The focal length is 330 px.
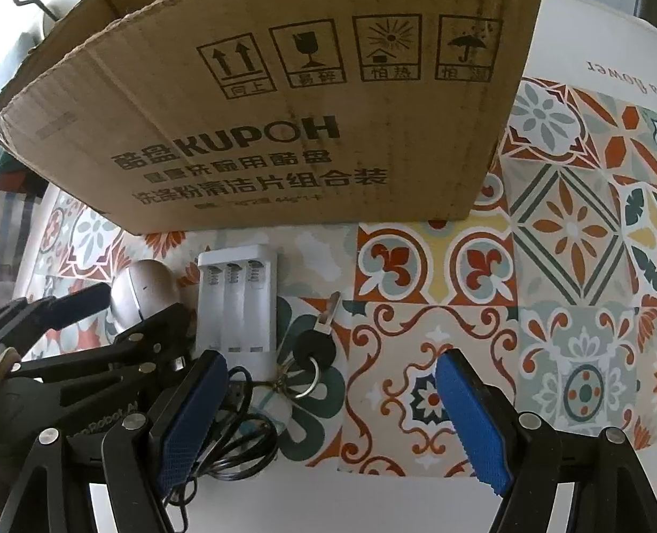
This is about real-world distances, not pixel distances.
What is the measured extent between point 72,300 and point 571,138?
358 mm

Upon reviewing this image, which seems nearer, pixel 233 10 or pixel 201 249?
pixel 233 10

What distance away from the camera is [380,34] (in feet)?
0.226

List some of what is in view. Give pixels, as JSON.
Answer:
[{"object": "ring", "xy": [317, 378]}]

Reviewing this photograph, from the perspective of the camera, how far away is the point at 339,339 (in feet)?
0.556

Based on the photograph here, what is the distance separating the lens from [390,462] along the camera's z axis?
143 mm

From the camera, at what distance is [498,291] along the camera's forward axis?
0.161 metres

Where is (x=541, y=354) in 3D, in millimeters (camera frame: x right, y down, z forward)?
(114, 47, 145)

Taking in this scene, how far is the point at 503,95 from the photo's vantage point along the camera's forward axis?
0.084 m

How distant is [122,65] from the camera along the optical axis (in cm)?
7.2

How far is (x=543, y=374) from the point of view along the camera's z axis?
14.2 centimetres

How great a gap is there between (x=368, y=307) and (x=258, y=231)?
8.3 cm

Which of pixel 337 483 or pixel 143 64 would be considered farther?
pixel 337 483

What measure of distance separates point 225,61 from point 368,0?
43 mm

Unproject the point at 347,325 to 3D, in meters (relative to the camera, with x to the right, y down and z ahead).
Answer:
(0.010, 0.031, 0.172)

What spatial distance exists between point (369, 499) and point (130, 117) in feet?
0.664

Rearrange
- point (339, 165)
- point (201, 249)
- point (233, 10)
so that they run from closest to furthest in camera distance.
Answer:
point (233, 10) → point (339, 165) → point (201, 249)

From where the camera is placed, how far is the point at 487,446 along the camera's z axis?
0.069 metres
